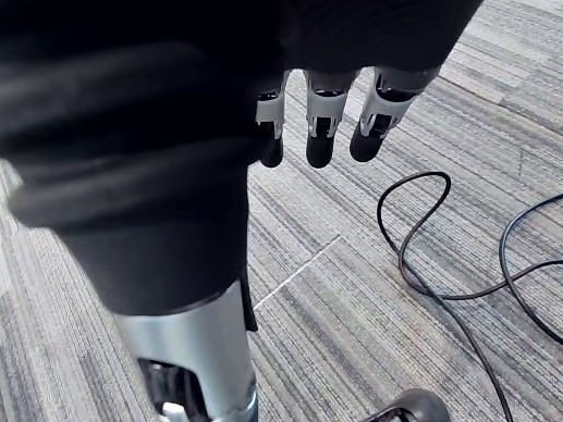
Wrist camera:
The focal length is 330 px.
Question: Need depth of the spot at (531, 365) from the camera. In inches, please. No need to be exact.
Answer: ~14 in

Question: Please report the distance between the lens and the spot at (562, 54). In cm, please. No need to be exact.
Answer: ~55 cm

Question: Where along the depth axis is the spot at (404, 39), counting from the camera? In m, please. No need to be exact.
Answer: ~0.07 m

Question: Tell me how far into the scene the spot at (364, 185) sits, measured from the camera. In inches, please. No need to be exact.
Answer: ~21 in

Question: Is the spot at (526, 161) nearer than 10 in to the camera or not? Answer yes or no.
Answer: No

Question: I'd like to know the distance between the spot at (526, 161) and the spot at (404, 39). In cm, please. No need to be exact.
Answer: ~51 cm

